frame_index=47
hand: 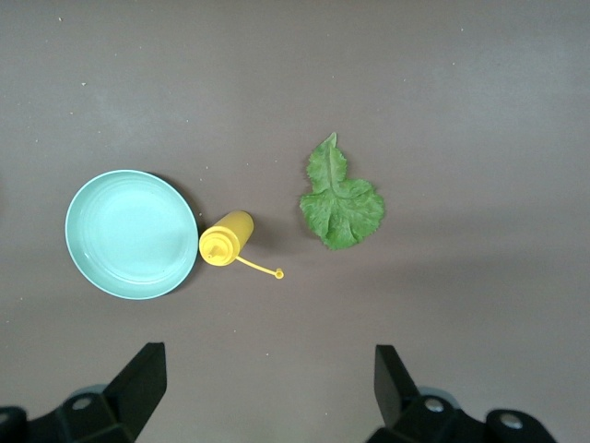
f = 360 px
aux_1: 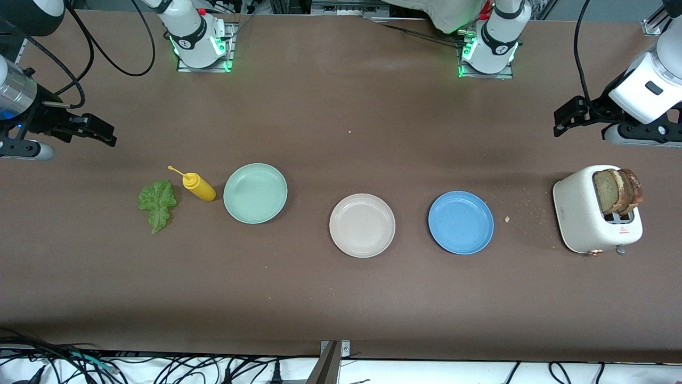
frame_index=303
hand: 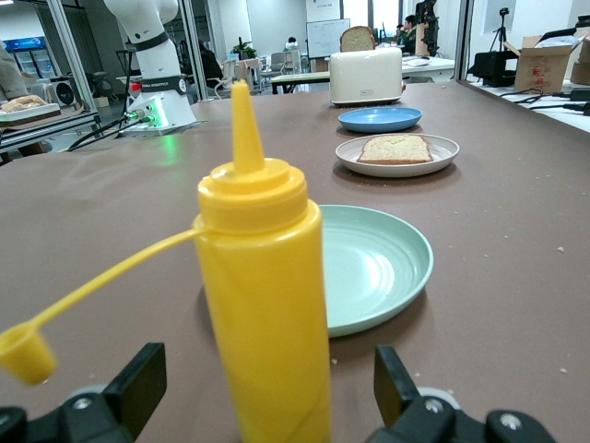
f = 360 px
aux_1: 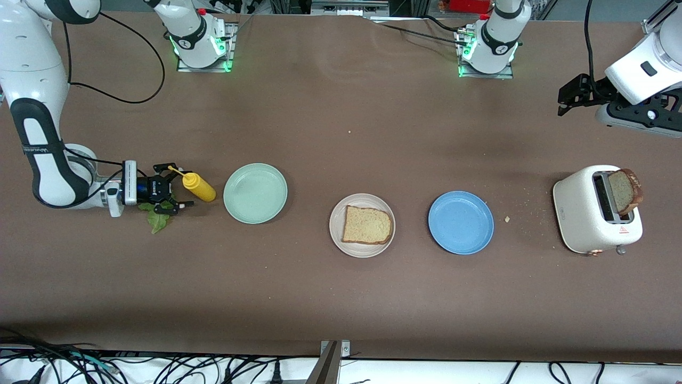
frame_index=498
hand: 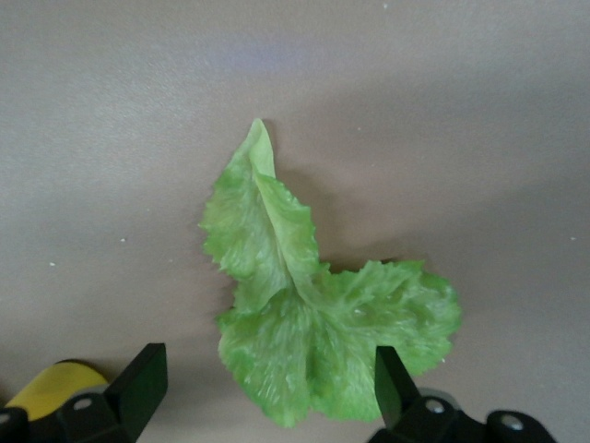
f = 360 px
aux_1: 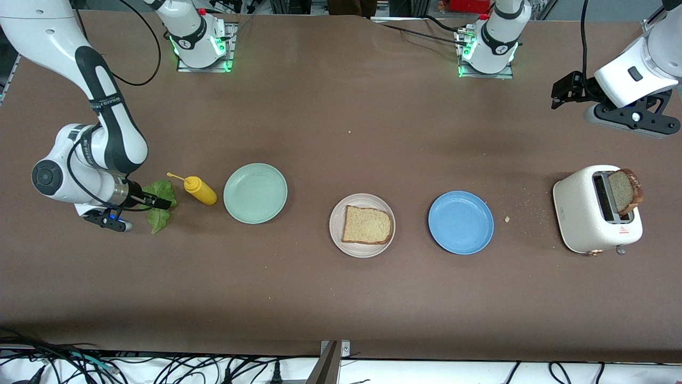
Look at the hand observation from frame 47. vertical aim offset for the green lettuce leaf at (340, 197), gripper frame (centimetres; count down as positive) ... -5.4
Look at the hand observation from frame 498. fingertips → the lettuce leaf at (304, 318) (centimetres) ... 2.6
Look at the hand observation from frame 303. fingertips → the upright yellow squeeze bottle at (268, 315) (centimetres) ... 4.8
